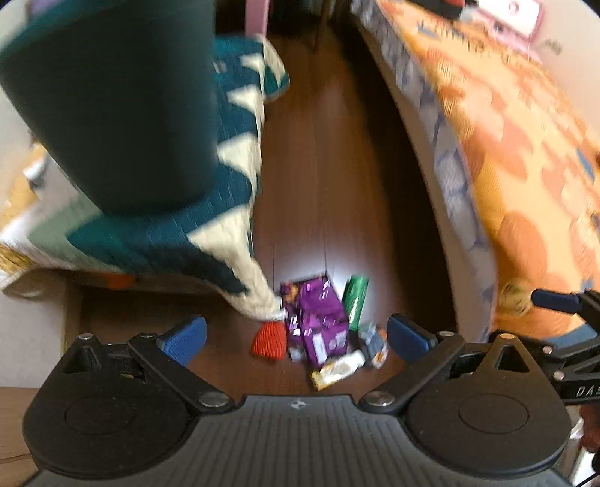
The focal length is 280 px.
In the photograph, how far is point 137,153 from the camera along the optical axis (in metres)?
0.24

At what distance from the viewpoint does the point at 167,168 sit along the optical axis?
278mm

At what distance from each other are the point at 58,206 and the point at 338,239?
2.268 feet

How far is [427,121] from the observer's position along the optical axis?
2.162 ft

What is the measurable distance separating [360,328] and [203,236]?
47.0 centimetres

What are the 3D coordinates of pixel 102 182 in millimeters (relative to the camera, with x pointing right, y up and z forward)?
(-225, 78, 261)

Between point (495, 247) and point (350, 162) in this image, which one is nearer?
point (495, 247)

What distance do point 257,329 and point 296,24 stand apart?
173.5 centimetres

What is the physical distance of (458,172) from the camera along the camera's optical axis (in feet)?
1.77

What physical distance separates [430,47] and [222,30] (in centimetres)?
118.1

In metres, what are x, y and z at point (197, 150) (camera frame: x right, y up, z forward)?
(-0.111, 0.111, 0.287)

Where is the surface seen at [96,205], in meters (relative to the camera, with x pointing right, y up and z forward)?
(-0.275, 0.061, 0.313)

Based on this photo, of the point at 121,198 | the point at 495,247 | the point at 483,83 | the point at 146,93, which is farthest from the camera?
the point at 483,83

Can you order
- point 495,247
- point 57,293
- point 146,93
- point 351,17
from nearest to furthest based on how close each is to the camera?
point 146,93
point 495,247
point 57,293
point 351,17

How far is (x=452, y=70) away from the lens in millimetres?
604

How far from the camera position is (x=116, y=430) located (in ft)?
0.13

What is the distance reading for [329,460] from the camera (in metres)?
0.04

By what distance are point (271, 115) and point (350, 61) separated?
0.66m

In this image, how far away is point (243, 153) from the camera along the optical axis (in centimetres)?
40.4

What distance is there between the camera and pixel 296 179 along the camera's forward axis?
861mm

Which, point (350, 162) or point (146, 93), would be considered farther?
point (350, 162)

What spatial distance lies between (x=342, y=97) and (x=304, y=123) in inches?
10.40
